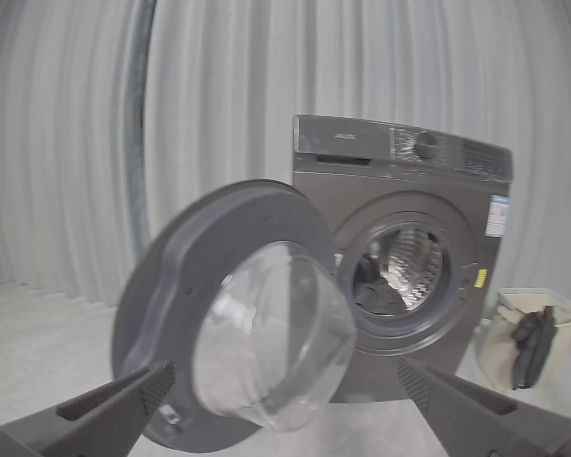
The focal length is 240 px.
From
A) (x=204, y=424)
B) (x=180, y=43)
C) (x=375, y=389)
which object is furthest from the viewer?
(x=180, y=43)

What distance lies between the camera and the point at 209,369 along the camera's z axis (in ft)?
0.804

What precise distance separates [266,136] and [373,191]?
622 mm

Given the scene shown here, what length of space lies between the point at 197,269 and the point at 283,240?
14.5 cm

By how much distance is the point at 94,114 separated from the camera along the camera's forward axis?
0.873 meters

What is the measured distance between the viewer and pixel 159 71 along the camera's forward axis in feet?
2.737

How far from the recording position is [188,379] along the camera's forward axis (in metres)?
0.230

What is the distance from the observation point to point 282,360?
10.58 inches

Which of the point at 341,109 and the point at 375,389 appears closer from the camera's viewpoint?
the point at 375,389

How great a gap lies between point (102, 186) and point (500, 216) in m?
1.524

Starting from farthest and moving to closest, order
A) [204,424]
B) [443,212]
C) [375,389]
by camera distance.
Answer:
[375,389] → [443,212] → [204,424]

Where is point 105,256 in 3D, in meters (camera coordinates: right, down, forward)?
(-0.932, 0.131, 1.033)

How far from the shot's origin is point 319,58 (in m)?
0.907

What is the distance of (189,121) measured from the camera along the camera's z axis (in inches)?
35.35

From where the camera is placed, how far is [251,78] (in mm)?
859

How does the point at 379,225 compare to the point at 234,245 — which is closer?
the point at 234,245

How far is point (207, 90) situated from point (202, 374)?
100.5 cm

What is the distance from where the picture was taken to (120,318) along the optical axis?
191 millimetres

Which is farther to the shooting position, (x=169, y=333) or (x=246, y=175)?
(x=246, y=175)

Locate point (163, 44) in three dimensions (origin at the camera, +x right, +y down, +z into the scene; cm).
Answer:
(-51.8, -80.1, 80.4)

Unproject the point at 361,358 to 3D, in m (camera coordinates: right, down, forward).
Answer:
(0.223, 0.377, 0.613)

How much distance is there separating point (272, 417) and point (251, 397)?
0.129 feet

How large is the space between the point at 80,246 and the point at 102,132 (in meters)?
0.625
